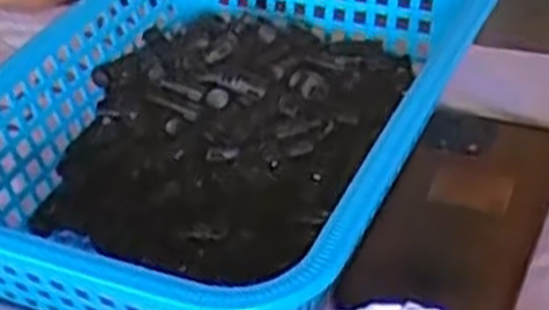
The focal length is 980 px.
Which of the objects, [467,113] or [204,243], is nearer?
[204,243]

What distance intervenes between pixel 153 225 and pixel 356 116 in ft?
0.411

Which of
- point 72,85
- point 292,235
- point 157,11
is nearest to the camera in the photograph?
point 292,235

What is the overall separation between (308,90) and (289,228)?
91 millimetres

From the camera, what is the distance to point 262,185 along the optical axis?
489 millimetres

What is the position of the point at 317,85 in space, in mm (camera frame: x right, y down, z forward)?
(23, -38, 535)

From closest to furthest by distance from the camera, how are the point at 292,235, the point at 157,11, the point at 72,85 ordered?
the point at 292,235 < the point at 72,85 < the point at 157,11

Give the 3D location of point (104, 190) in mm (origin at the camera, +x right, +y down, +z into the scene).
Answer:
(-90, 19, 514)

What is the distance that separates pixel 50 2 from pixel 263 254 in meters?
0.322

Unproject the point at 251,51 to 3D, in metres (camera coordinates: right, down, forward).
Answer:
(-0.013, -0.058, 0.548)

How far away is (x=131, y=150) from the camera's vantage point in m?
0.509

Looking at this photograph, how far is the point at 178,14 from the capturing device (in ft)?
2.025

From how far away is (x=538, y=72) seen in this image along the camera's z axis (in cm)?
60.5

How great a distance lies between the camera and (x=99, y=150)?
52.3 cm

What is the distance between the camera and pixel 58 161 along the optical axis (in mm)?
532

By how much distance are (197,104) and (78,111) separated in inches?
2.85

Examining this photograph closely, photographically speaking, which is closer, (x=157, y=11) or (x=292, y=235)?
(x=292, y=235)

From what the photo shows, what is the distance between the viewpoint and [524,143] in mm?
543

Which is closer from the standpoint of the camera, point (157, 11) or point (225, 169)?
point (225, 169)

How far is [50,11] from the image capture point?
2.355 ft

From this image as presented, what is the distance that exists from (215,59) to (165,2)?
0.089 m

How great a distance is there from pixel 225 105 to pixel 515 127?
162 mm

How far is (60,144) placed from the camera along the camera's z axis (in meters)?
0.534
